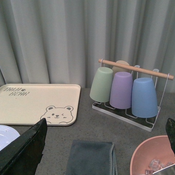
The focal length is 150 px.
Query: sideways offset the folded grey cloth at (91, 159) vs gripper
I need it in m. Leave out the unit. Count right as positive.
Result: -0.008
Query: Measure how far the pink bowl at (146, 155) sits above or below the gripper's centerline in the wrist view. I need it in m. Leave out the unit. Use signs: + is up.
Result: -0.212
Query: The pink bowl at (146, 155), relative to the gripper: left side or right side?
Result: right
